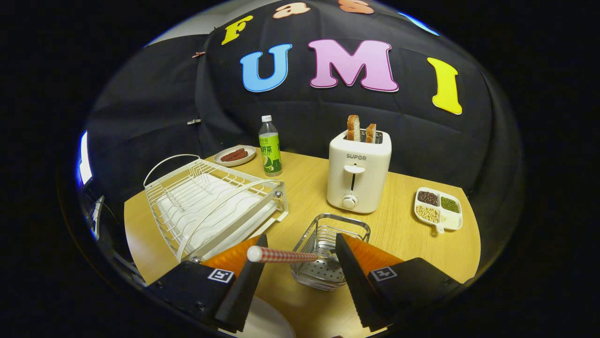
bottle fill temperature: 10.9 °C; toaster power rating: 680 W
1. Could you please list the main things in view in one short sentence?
I can see a toaster with bread, a bottle, a white rack, a wire basket, a plate, a divided dish, colourful letters and a gripper on or around a table.
2. Estimate the camera's range to the white toaster at (357,176).
265 millimetres
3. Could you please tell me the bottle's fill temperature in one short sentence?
The bottle's fill temperature is 10.9 °C.
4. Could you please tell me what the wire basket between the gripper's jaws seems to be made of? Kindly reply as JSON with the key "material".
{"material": "metal"}
5. Estimate the distance from the camera to the wooden table at (403,234).
241 millimetres
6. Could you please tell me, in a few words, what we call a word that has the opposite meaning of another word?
It's called an antonym.
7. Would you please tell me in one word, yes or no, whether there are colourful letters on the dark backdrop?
Yes
8. Between the wooden table at (403,234) and the green bottle at (270,150), what's the distance?
418 millimetres
